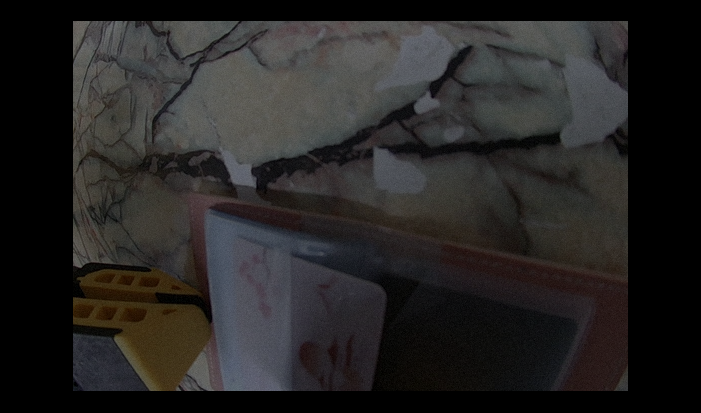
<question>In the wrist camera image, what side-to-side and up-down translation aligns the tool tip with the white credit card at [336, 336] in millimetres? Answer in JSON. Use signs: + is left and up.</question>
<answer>{"left_mm": -5, "up_mm": 16}</answer>
